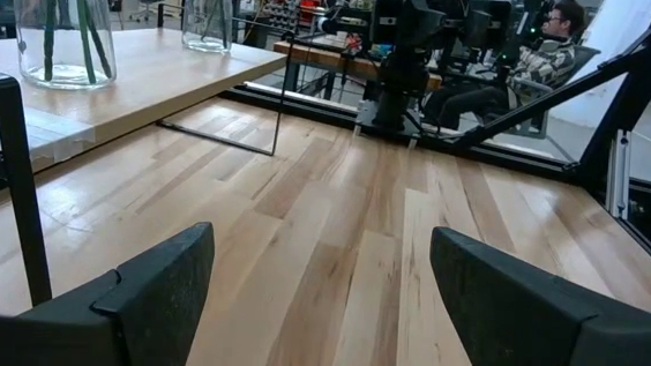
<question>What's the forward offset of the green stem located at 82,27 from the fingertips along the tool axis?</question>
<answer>16.3 centimeters</answer>
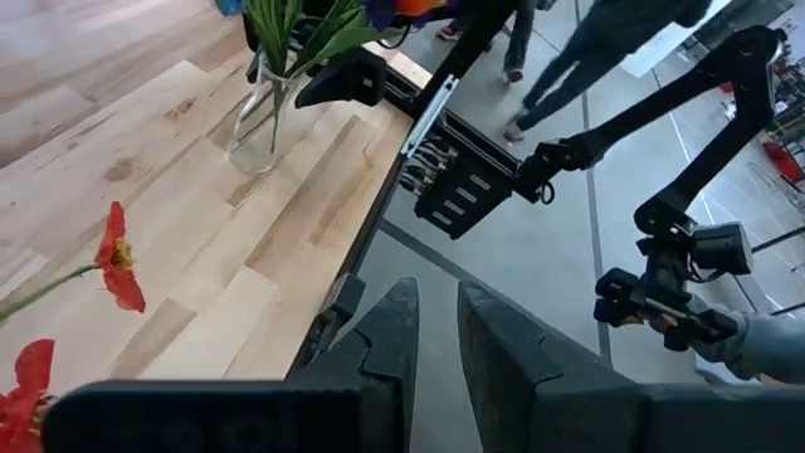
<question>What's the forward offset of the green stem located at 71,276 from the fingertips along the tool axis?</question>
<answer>21.4 centimeters</answer>
